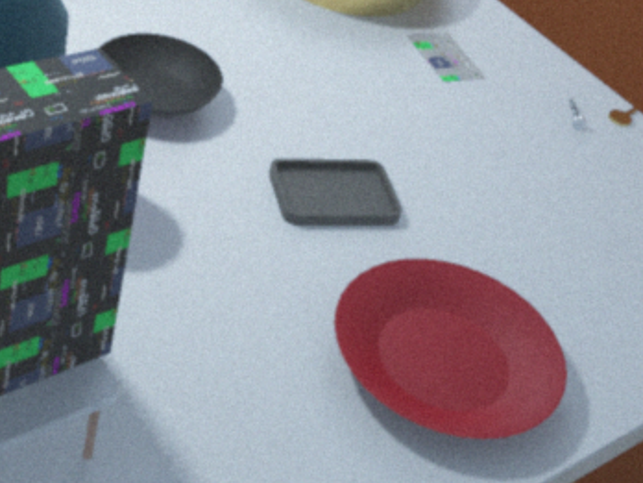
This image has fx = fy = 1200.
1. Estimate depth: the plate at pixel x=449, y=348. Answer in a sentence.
It's about 95.6 cm away.
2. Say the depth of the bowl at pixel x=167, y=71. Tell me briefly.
About 114.4 cm.
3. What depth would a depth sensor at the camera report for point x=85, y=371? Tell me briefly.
Estimated at 77.2 cm.
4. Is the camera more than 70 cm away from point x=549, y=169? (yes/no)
Yes
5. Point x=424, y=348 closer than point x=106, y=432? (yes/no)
No
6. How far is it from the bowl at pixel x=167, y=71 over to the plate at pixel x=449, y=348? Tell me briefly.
Estimated: 39.8 cm.
